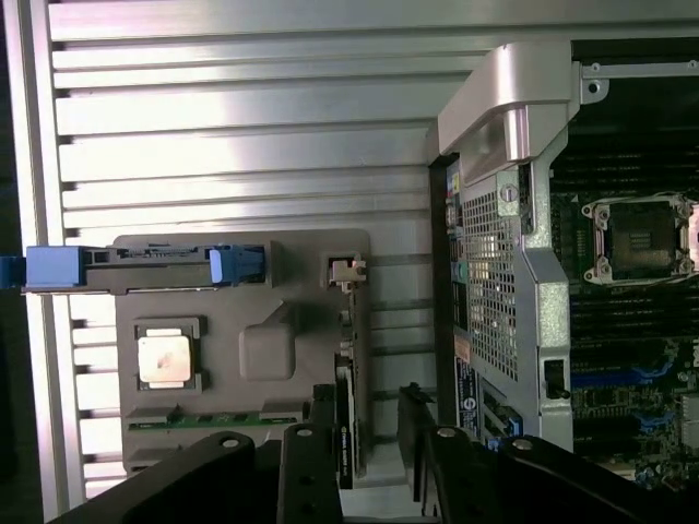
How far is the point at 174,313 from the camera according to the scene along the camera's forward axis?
14.45 inches

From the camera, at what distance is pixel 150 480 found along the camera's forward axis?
0.271 ft

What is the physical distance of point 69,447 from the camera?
37.7cm

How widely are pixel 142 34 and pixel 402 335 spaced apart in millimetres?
348

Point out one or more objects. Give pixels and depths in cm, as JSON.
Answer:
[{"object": "gpu", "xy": [351, 329], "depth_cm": 29.7}]

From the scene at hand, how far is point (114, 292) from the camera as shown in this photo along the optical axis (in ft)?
0.715

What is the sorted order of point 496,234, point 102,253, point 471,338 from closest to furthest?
point 102,253, point 496,234, point 471,338

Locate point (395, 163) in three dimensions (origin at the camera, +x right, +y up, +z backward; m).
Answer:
(0.041, 0.091, -0.377)

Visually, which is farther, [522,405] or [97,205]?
[97,205]

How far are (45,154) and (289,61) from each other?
0.228 m

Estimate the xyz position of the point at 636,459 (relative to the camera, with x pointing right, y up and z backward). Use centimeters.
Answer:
(25.0, -16.7, -37.0)

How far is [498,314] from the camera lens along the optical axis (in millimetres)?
264

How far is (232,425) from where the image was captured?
35.0 cm

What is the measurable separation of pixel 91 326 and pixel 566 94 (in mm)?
398

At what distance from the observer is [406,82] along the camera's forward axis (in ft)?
1.225

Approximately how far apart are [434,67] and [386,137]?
0.243 feet

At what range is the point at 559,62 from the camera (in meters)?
0.207

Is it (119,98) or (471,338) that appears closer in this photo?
(471,338)
